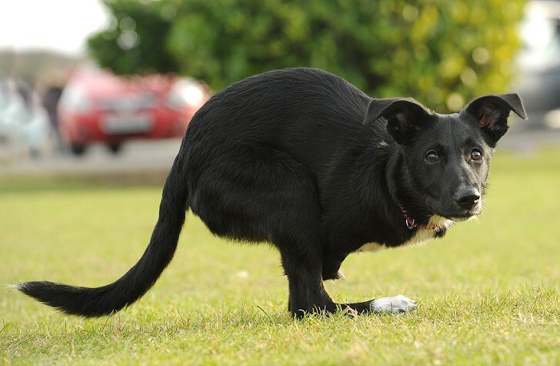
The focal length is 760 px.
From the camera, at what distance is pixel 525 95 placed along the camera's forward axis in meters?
18.3

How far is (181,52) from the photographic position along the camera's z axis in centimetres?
1263

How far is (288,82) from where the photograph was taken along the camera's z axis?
4137 millimetres

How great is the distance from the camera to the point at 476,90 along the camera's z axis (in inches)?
515

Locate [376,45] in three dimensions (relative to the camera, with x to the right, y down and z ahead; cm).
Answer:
(156, -222, 1225)

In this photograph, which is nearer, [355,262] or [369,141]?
[369,141]

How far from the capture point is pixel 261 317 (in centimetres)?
391

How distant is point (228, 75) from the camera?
12.5 meters

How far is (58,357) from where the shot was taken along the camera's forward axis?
3303 millimetres

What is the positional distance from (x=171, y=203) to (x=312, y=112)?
0.90m

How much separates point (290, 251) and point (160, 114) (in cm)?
1079

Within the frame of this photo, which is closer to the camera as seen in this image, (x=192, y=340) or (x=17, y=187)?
(x=192, y=340)

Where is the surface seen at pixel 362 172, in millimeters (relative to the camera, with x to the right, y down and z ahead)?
(423, -55, 3865)

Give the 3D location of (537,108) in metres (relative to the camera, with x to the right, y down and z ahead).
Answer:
(6.32, -1.83, 18.56)

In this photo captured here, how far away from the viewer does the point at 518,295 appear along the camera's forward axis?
4141 mm

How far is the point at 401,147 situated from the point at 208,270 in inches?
120

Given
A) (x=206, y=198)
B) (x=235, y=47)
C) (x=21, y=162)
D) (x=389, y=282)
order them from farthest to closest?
(x=21, y=162) → (x=235, y=47) → (x=389, y=282) → (x=206, y=198)

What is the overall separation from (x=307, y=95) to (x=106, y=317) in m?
1.85

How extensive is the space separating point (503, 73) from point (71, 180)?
9058 mm

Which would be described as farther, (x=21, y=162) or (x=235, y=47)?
(x=21, y=162)

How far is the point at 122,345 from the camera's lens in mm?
3424

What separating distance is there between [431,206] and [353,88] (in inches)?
36.3

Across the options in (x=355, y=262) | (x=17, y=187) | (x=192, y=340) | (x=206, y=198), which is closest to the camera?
(x=192, y=340)
